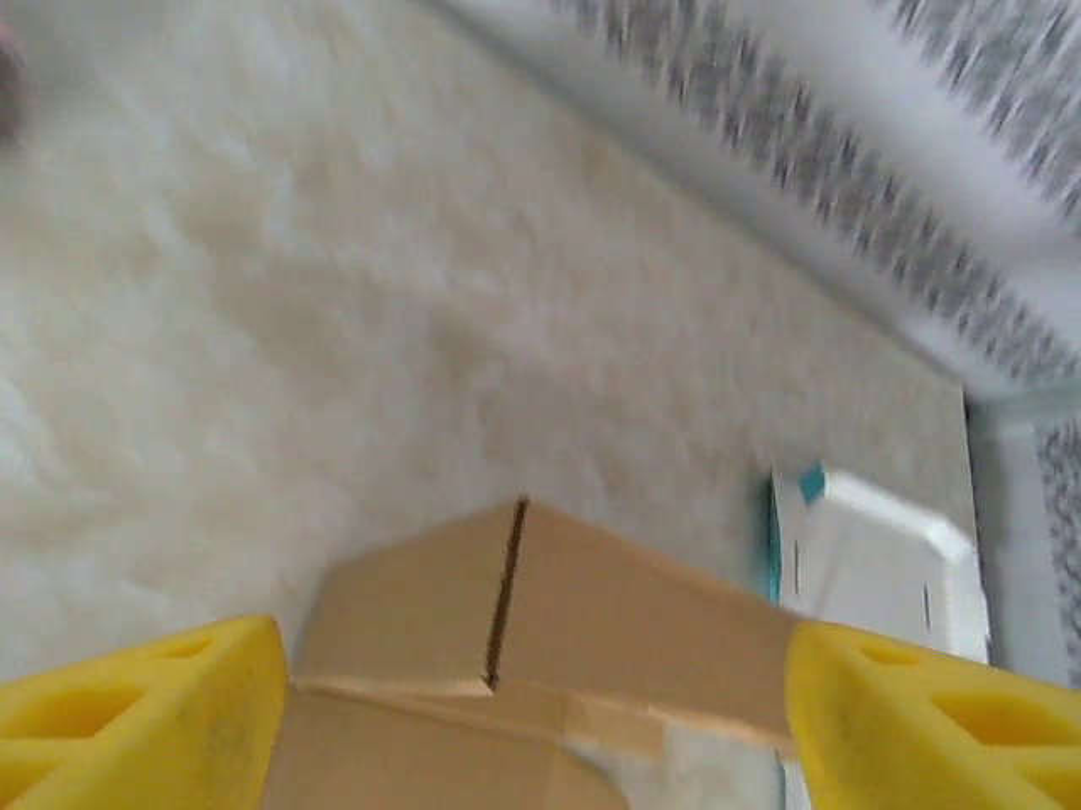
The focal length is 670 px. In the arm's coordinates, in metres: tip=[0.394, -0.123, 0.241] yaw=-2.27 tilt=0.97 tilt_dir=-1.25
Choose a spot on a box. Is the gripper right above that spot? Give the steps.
Box: at (512, 633)
Where the gripper would land: (192, 638)
Gap right in the image ≈ 0.046 m
Gap up in the image ≈ 0.003 m
Image right, in the arm's axes = (cos(yaw), sin(yaw)) = (cos(-2.27), sin(-2.27)) = (-0.644, -0.765)
Image up, in the arm's axes = (-sin(yaw), cos(yaw)) = (0.765, -0.644)
Move = gap right · image right + gap up · image up = 0.046 · (-0.644, -0.765) + 0.003 · (0.765, -0.644) = (-0.027, -0.037) m
Target = tip + move = (0.394, -0.123) + (-0.027, -0.037) = (0.367, -0.160) m
Distance to move = √((-0.027)² + (-0.037)²) = 0.046 m
Lined up (within 0.02 m)? 0.046 ≥ 0.02, so no
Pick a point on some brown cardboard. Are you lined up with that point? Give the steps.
Brown cardboard: at (347, 755)
Where the gripper would land: (192, 638)
Gap right in the image ≈ 0.069 m
Gap up in the image ≈ -0.048 m
Image right, in the arm's axes = (cos(yaw), sin(yaw)) = (cos(-2.27), sin(-2.27)) = (-0.644, -0.765)
Image up, in the arm's axes = (-sin(yaw), cos(yaw)) = (0.765, -0.644)
Move = gap right · image right + gap up · image up = 0.069 · (-0.644, -0.765) + (-0.048) · (0.765, -0.644) = (-0.081, -0.022) m
Target = tip + move = (0.394, -0.123) + (-0.081, -0.022) = (0.313, -0.145) m
Distance to move = √((-0.081)² + (-0.022)²) = 0.084 m
Lined up (within 0.02 m)? 0.084 ≥ 0.02, so no
